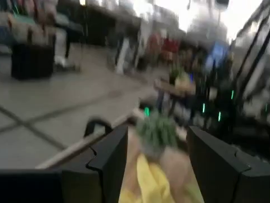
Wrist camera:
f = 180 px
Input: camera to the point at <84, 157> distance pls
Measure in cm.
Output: 7 centimetres
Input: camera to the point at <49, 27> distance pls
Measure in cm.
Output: 344 centimetres
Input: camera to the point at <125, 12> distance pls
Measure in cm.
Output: 434 centimetres
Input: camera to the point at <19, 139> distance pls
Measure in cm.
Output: 170 centimetres
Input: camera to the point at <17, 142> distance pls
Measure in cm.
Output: 165 centimetres
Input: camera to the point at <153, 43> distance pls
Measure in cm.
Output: 436 centimetres
